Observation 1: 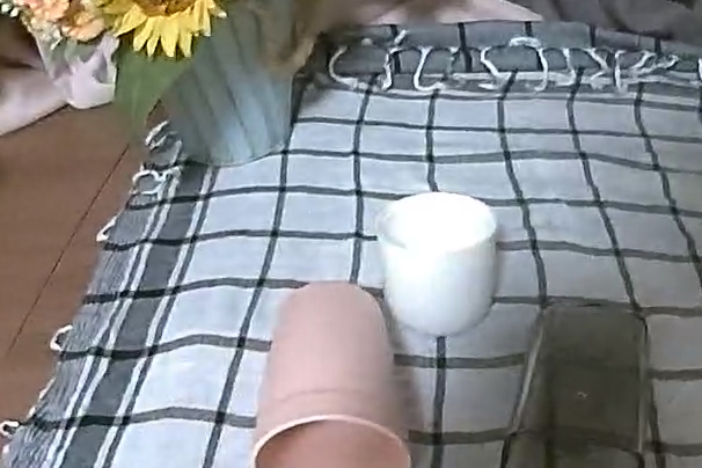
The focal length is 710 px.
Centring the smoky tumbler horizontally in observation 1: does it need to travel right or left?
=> left
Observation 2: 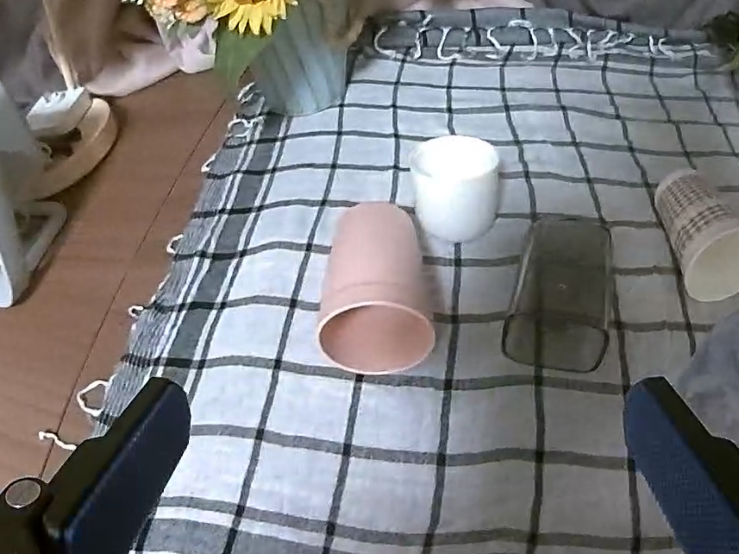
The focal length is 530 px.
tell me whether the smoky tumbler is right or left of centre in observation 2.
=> right
